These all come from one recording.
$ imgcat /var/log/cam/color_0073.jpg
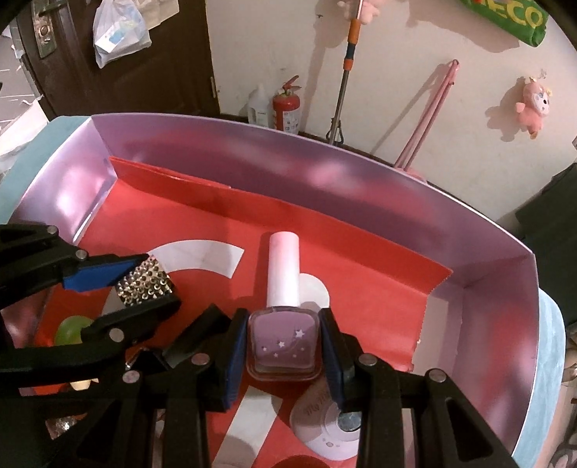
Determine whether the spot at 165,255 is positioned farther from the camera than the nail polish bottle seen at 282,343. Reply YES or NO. YES
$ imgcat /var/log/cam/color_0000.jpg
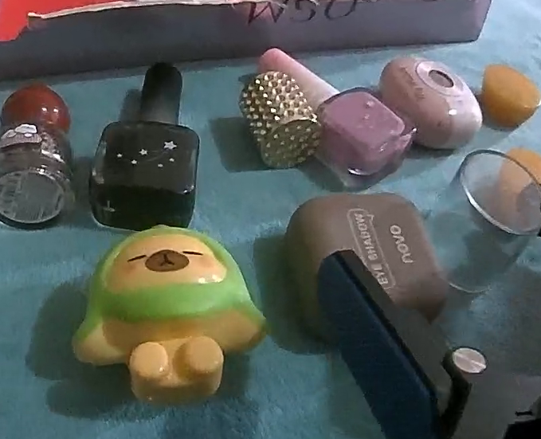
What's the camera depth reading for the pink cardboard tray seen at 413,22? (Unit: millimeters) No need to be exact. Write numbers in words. two hundred fifty-five millimetres
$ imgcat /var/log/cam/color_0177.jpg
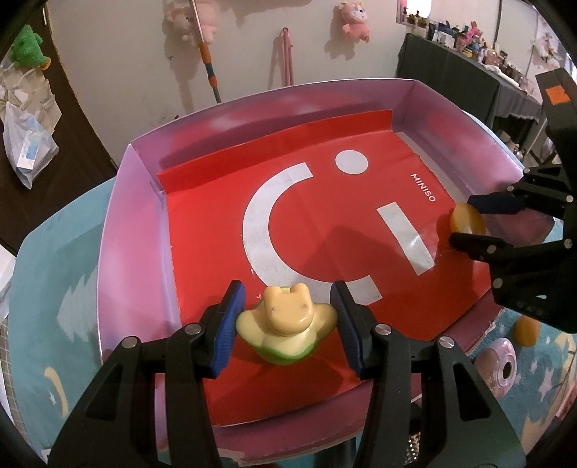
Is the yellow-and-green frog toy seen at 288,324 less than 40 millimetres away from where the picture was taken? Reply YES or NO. NO
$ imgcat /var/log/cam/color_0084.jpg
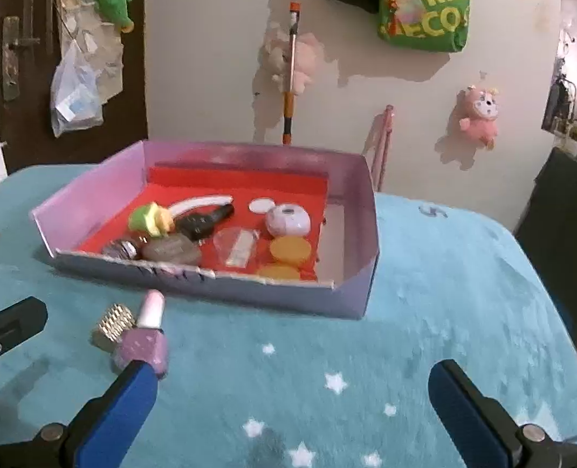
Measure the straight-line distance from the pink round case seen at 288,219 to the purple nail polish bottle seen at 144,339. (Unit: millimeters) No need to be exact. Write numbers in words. one hundred eighty-seven millimetres
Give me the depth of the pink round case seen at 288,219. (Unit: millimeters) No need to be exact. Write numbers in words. three hundred thirty-six millimetres
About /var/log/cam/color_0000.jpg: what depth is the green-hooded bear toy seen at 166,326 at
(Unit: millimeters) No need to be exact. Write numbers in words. one hundred seven millimetres
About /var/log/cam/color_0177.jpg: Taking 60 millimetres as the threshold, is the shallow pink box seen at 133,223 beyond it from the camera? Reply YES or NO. YES
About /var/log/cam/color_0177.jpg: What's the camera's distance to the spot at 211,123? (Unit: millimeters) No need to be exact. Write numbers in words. one hundred sixty-seven millimetres
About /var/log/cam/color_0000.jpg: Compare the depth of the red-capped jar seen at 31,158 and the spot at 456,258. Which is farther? the spot at 456,258
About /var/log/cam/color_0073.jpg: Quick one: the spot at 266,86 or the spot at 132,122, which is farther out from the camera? the spot at 266,86
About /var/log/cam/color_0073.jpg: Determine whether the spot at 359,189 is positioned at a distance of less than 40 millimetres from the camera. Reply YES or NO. NO
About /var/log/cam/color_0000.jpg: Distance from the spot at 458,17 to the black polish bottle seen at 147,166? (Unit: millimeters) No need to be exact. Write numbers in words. two hundred eighteen millimetres
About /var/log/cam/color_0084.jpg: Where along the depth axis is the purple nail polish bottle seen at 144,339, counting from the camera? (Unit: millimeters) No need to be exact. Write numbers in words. two hundred three millimetres
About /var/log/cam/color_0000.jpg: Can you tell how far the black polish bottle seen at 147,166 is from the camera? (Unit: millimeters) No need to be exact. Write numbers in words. one hundred fifty-three millimetres
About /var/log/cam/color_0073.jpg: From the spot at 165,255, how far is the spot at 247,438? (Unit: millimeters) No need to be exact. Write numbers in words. one hundred twenty-three millimetres
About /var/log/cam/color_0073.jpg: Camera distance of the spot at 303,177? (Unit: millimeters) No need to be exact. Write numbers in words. one hundred fifteen millimetres
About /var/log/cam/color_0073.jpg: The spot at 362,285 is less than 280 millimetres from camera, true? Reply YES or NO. YES
